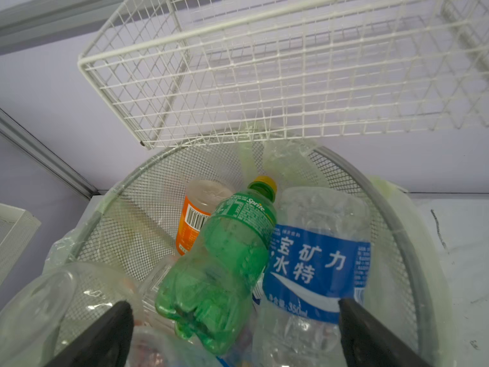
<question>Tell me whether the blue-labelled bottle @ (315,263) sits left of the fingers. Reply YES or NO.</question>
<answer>NO.</answer>
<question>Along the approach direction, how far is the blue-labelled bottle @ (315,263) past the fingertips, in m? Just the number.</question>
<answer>0.038</answer>
